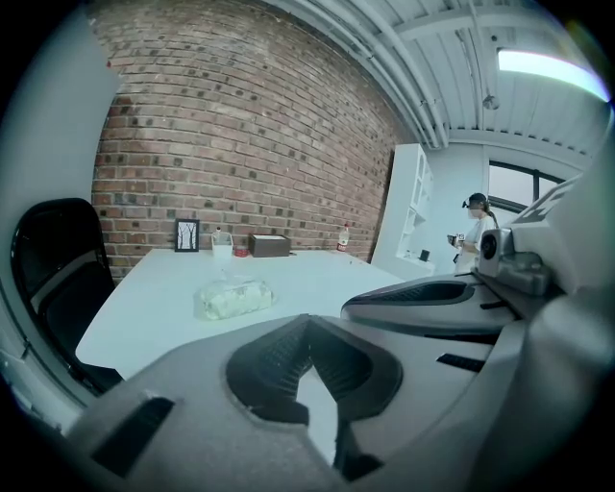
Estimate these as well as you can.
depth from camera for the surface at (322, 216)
101.0 cm.
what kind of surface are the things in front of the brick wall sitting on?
they're on a white table.
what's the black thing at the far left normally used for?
it's a chair, so it's for sitting on.
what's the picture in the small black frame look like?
it shows dark, branching tree-like shapes on a pale background.
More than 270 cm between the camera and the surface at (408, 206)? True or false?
False.
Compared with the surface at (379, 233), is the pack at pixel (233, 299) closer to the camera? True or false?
True.
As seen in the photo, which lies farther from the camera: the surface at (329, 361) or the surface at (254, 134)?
The surface at (254, 134).
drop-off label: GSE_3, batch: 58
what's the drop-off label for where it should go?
GSE_3
